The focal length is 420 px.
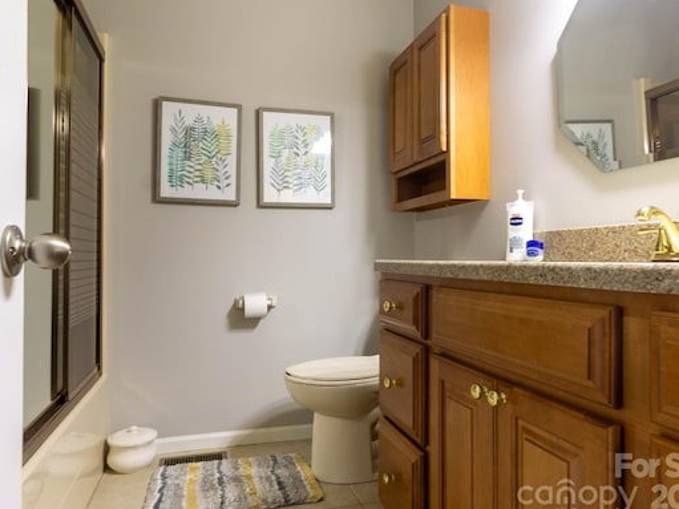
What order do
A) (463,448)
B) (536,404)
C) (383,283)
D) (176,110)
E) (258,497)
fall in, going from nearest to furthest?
(536,404) → (463,448) → (383,283) → (258,497) → (176,110)

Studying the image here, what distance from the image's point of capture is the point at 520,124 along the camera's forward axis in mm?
1648

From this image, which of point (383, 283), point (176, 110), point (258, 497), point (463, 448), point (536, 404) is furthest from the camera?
point (176, 110)

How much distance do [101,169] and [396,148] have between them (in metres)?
1.40

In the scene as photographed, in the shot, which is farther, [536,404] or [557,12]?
[557,12]

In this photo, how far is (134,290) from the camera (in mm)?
2003

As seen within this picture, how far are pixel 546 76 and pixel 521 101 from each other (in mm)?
130

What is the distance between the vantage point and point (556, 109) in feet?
4.90

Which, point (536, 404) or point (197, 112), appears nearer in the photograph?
point (536, 404)

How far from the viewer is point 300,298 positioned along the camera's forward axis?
225 cm

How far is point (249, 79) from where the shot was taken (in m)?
2.18

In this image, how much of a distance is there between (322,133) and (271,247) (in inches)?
26.6

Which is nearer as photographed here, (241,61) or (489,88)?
(489,88)

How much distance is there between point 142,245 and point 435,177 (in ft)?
4.87

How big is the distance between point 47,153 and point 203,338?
109 centimetres

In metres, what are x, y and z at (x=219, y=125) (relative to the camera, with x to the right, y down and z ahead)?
(-0.61, -0.65, 2.12)

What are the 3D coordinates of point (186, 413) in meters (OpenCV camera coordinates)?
(-0.75, 0.78, 2.08)

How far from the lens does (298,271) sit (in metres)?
2.25

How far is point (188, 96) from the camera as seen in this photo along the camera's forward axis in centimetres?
208

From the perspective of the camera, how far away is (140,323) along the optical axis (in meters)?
2.01

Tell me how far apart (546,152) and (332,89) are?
4.02ft

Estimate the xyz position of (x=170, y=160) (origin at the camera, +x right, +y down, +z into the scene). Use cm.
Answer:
(-83, -46, 204)

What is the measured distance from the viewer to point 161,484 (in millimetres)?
1725
